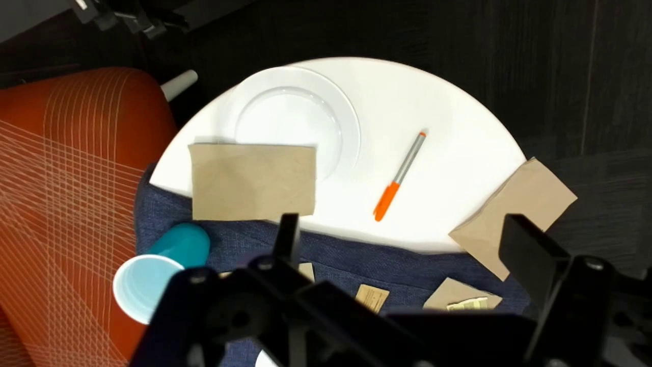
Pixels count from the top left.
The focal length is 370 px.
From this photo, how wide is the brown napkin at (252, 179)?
10.3 centimetres.
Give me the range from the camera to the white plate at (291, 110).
47.2 centimetres.
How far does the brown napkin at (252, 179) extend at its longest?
16.2 centimetres.
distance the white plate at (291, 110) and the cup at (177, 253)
22.3 centimetres.
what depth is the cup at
45.0 centimetres.
